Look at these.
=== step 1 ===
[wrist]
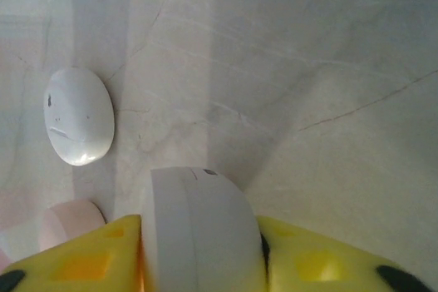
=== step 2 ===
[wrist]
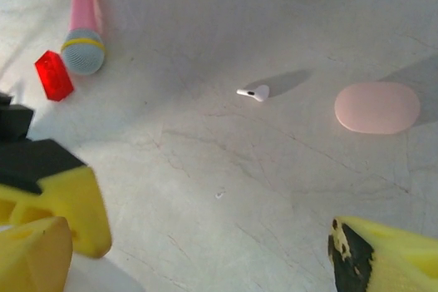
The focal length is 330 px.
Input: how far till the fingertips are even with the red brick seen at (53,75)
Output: 13.3 inches
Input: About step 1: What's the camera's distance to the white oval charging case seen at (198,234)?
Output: 2.7 inches
